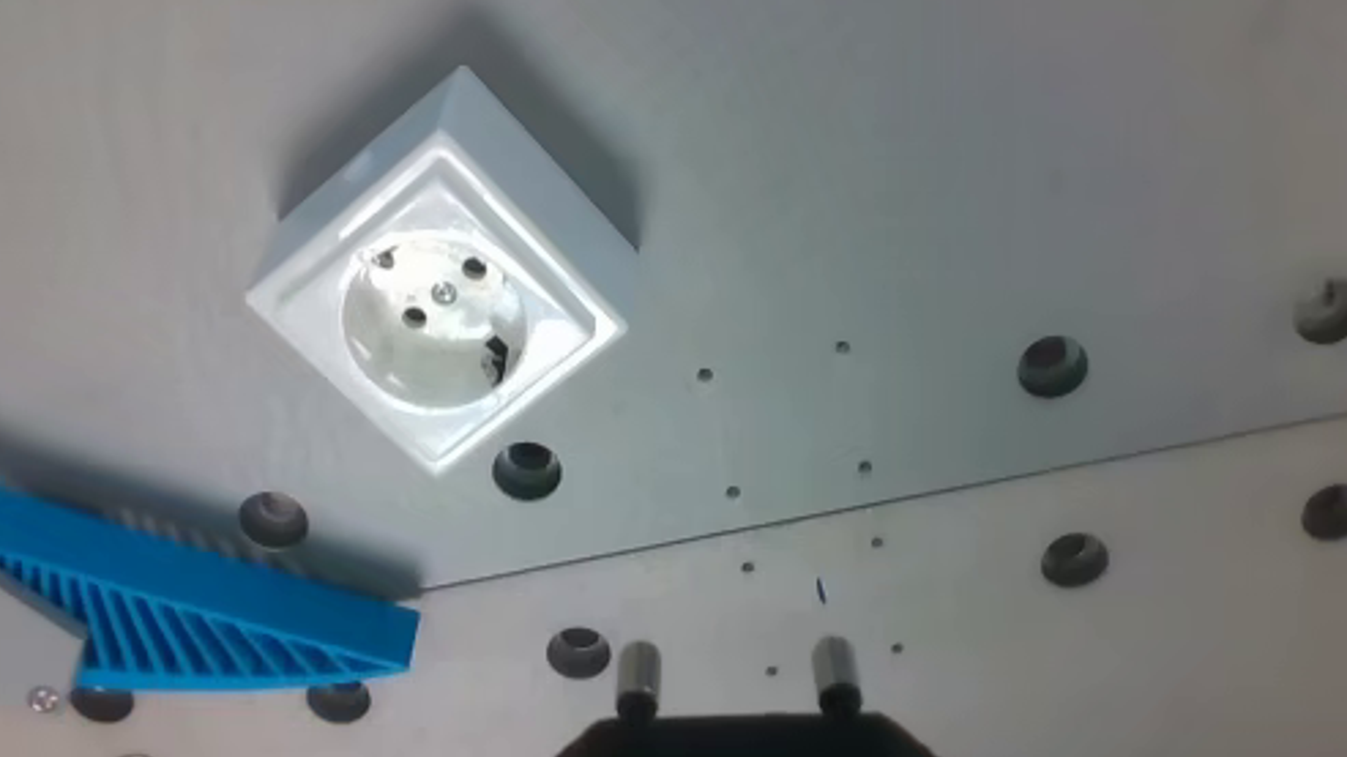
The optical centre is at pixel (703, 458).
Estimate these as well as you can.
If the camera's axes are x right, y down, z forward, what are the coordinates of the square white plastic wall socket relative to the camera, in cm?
(-5.4, -4.4, 37.6)
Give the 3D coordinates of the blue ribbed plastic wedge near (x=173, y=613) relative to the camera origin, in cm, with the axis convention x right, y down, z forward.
(-13.0, 3.6, 42.4)
